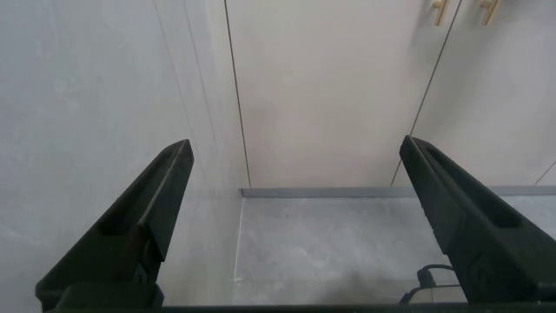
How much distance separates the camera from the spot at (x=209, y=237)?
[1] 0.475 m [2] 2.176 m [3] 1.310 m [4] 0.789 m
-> [1] 0.475 m
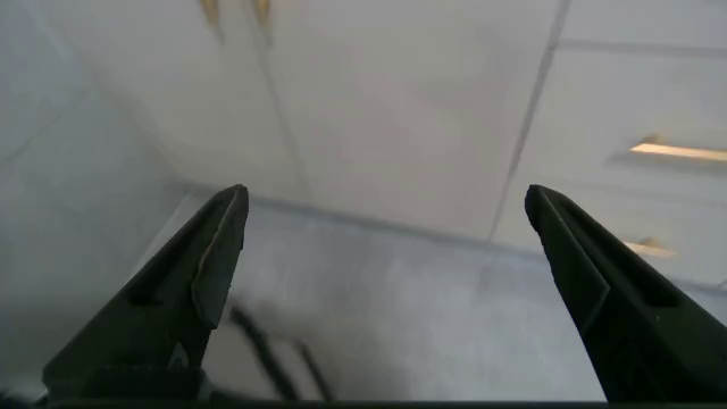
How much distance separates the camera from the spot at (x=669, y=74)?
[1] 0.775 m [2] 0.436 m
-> [2] 0.436 m
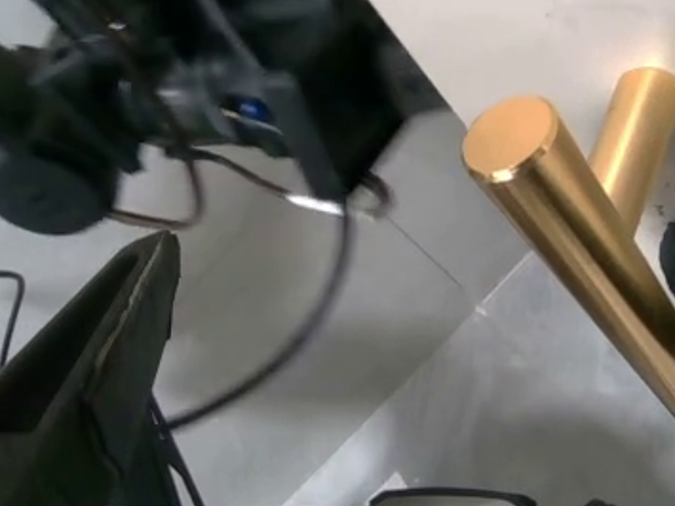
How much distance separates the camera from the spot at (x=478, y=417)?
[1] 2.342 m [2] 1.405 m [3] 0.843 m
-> [3] 0.843 m
